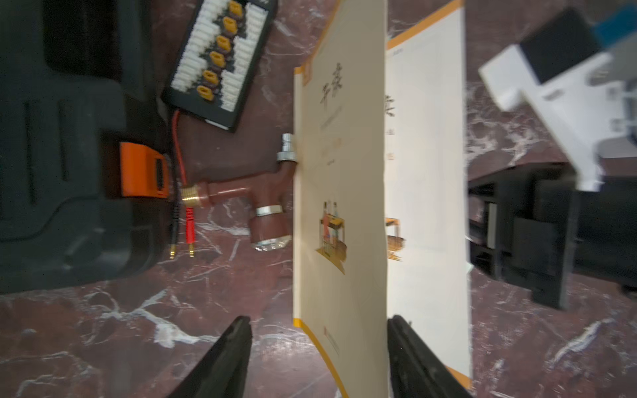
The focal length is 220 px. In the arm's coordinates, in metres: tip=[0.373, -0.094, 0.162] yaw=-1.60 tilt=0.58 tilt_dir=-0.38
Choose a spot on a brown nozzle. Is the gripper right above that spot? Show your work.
Brown nozzle: at (262, 187)
Spot straight below the gripper: (287, 258)
Error right in the picture ≈ -0.027 m
Error up in the picture ≈ 0.068 m
Picture right, in the arm's axes = (cos(yaw), sin(yaw)) = (cos(-1.60), sin(-1.60)) = (-0.029, -1.000)
Picture up, in the arm's axes = (-sin(yaw), cos(yaw)) = (1.000, -0.029)
Move = error right · picture right + error up · picture up = -0.027 · (-0.029, -1.000) + 0.068 · (1.000, -0.029) = (0.069, 0.025) m
Target = tip + move = (0.373, -0.094) + (0.069, 0.025) = (0.442, -0.069) m
Distance to move = √(0.069² + 0.025²) = 0.073 m
Lined up (within 0.02 m)? 0.073 ≥ 0.02, so no
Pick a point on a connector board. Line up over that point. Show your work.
Connector board: at (213, 72)
Spot straight below the gripper: (287, 258)
Error right in the picture ≈ -0.075 m
Error up in the picture ≈ 0.173 m
Picture right, in the arm's axes = (cos(yaw), sin(yaw)) = (cos(-1.60), sin(-1.60)) = (-0.029, -1.000)
Picture up, in the arm's axes = (-sin(yaw), cos(yaw)) = (1.000, -0.029)
Move = error right · picture right + error up · picture up = -0.075 · (-0.029, -1.000) + 0.173 · (1.000, -0.029) = (0.175, 0.070) m
Target = tip + move = (0.373, -0.094) + (0.175, 0.070) = (0.548, -0.024) m
Distance to move = √(0.175² + 0.070²) = 0.188 m
Lined up before the move (within 0.02 m)? 0.188 ≥ 0.02, so no
